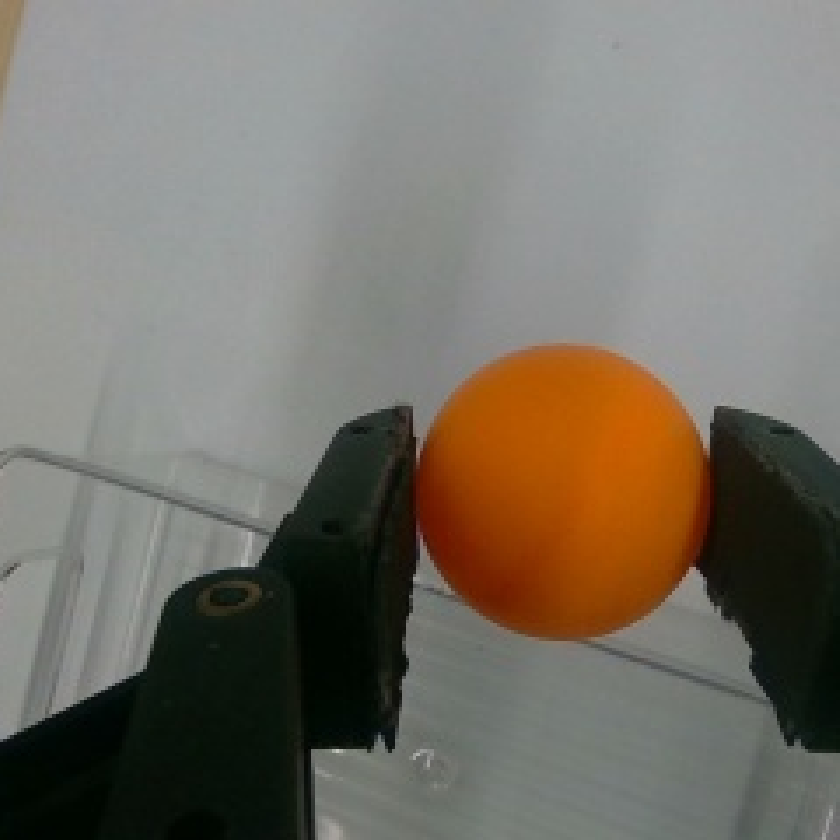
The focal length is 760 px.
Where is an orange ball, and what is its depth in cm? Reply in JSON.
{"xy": [561, 484], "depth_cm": 8.3}
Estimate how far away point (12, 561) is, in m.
0.31
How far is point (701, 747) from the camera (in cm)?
23.8
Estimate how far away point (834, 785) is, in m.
0.23
